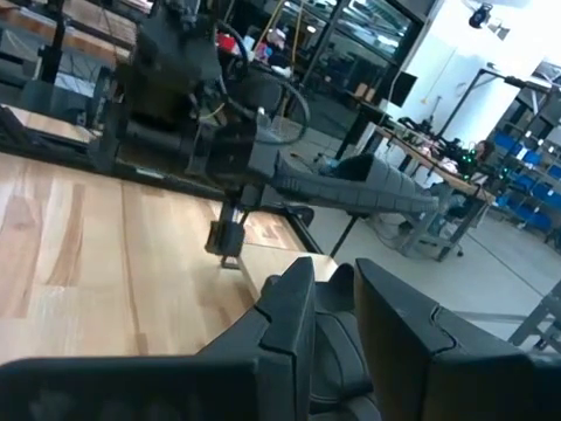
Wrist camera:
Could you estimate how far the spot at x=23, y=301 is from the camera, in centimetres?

around 39.7 centimetres

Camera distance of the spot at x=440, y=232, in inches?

around 148.1 inches

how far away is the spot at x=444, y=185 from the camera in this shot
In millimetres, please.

around 3437 millimetres

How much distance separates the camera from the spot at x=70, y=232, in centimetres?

around 51.5 centimetres

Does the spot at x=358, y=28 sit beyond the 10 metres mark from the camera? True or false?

false

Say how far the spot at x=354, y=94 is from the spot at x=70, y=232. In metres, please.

around 4.194 metres

